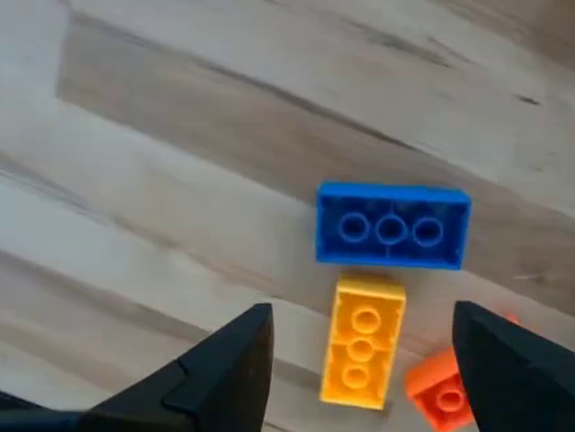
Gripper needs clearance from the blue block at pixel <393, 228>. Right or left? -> Left
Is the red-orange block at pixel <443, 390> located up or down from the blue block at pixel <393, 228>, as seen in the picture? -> Down
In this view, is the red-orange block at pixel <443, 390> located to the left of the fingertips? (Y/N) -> N
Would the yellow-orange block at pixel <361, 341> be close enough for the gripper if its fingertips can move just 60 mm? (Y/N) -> N
